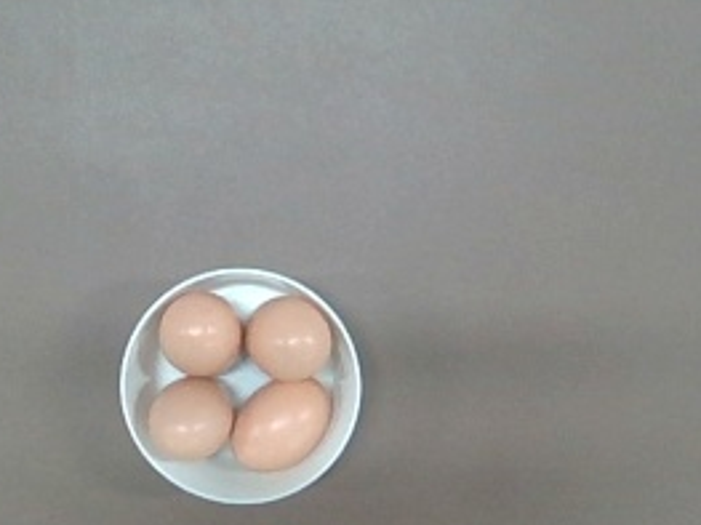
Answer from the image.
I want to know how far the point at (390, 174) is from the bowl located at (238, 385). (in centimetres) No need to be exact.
Around 14 cm.
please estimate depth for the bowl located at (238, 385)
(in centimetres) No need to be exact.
That's 53 cm.
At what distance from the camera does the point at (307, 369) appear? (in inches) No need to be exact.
Around 20 in.
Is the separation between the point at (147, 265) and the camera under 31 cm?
no
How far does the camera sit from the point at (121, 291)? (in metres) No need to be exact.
0.54 m or so.
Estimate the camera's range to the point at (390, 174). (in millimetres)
About 546 mm from the camera.
